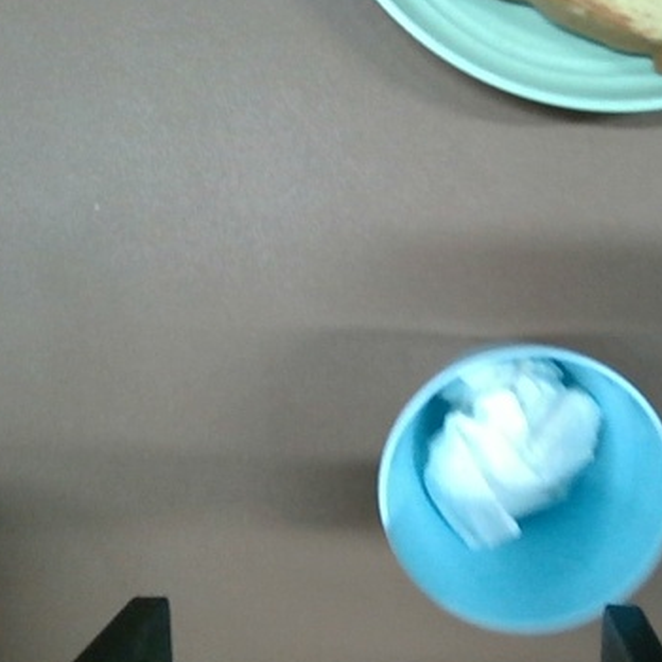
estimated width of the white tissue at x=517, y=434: 5.6 cm
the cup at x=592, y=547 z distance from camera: 22.0 cm
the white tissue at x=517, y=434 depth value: 22.6 cm
